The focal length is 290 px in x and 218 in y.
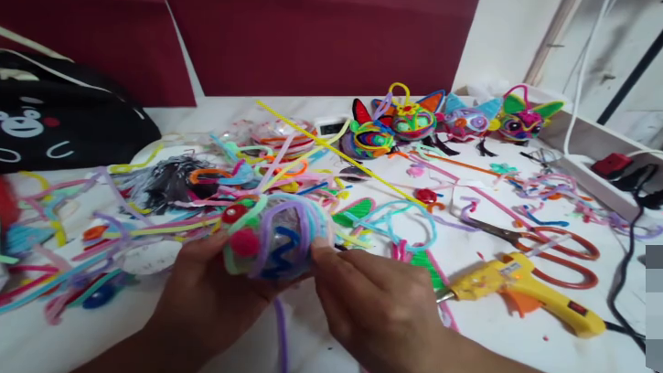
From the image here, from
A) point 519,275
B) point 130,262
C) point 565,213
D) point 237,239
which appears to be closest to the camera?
point 237,239

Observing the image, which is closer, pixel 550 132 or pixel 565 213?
pixel 565 213

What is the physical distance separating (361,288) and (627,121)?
3.100 ft

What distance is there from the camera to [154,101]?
56.5 centimetres

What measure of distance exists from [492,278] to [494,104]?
16.95 inches

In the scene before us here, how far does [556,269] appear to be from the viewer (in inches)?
11.74

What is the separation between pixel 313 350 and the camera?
0.26 m

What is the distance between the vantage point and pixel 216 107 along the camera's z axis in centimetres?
59.5

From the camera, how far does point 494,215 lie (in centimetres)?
36.9

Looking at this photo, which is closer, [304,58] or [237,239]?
[237,239]

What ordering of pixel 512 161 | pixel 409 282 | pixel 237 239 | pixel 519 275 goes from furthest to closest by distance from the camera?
pixel 512 161 → pixel 519 275 → pixel 237 239 → pixel 409 282

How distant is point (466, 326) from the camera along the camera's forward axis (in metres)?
0.27

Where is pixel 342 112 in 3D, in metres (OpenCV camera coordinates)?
(0.025, -0.197, 0.565)

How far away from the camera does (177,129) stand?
624 mm

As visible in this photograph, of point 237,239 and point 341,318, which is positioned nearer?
point 341,318

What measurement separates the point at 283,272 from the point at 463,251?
229 mm

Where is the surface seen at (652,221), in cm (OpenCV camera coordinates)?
(41.8, 6.2, 32.0)

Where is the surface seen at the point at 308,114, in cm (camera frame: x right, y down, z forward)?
(-4.1, -18.7, 55.9)

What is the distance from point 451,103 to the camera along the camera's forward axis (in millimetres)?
543

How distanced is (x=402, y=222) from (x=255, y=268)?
0.23 meters

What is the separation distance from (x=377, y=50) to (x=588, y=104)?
55.7 cm

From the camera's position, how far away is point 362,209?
397 mm

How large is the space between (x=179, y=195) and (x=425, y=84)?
53.8cm
